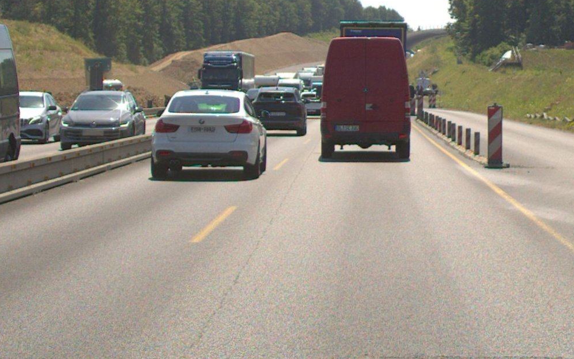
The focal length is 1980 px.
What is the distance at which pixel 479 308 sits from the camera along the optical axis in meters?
14.0

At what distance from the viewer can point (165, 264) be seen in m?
17.2

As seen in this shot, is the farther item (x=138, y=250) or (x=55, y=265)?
(x=138, y=250)

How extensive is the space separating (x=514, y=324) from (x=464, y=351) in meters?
1.47

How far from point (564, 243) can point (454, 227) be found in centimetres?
196

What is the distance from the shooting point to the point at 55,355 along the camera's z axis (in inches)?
450

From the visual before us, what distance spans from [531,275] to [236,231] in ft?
17.3

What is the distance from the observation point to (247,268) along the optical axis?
16702 mm

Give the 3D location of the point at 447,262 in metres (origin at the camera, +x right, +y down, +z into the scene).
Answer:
(1.41, 0.73, 17.43)

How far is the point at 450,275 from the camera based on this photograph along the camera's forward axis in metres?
16.3

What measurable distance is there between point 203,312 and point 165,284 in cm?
199

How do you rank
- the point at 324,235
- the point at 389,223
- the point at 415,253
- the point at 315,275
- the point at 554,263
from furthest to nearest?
the point at 389,223 > the point at 324,235 > the point at 415,253 > the point at 554,263 > the point at 315,275

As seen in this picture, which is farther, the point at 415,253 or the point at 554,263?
the point at 415,253

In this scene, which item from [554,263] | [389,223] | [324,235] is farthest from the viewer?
[389,223]

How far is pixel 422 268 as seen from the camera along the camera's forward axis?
55.2 feet

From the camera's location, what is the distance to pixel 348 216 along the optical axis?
2335 cm

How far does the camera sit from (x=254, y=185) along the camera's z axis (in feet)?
99.9

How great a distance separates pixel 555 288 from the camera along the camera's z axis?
15274 mm

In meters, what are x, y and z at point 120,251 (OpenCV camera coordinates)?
(-1.56, 0.67, 18.68)

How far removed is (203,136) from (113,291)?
17.3m

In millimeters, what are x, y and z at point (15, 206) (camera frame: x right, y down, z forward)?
(-3389, 334, 25036)

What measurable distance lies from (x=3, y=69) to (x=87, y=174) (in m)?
3.73

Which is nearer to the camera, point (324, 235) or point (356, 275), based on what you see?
point (356, 275)
